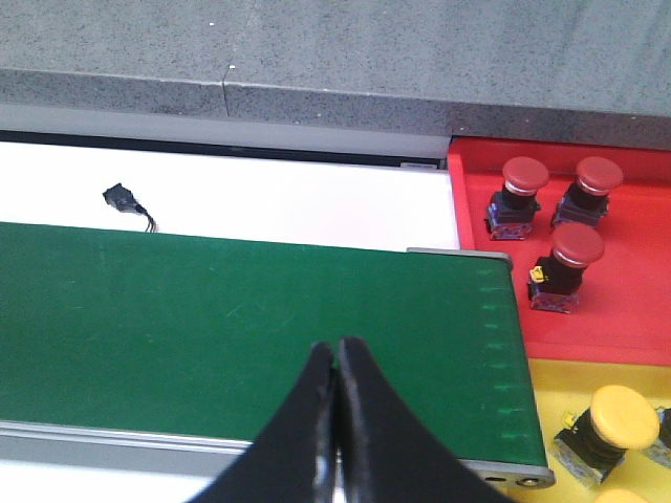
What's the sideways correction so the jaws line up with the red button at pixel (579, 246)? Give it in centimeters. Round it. 18 cm right
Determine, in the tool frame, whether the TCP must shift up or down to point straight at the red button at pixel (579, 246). Down
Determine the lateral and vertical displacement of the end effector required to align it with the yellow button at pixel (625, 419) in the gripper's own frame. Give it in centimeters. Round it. 17 cm right, 13 cm down
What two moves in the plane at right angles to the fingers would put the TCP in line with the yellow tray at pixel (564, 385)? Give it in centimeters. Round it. 17 cm right, 17 cm down
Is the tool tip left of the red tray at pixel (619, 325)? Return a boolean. True
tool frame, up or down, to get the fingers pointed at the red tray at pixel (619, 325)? Down
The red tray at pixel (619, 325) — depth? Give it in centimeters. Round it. 43 cm
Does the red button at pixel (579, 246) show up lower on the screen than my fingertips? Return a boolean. False
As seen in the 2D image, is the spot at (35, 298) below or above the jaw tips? Above
